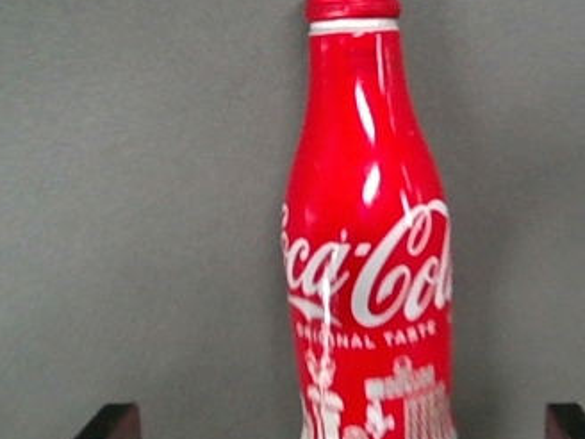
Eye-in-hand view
i need the depth for the spot at pixel (54, 207)
No need to be exact. -> 10 inches
Checking: how far is the spot at pixel (514, 59) from the spot at pixel (400, 261)? No need to be exact. -> 3 inches
In this picture, how far from the camera is the spot at pixel (275, 140)? No need to be exact. -> 9 inches
What's the camera depth reading for the spot at pixel (514, 59)? No need to be exact. -> 9 inches
I'd like the distance from the camera to the spot at pixel (188, 279). No need to be exact. -> 10 inches
Does the spot at pixel (345, 231) lie beyond 4 inches of the camera? -> yes
I want to know how far the spot at pixel (318, 382) is from the camera. No need to be exact. -> 8 inches
Need depth of the spot at pixel (400, 261) from the camera. No need to be exact. -> 8 inches
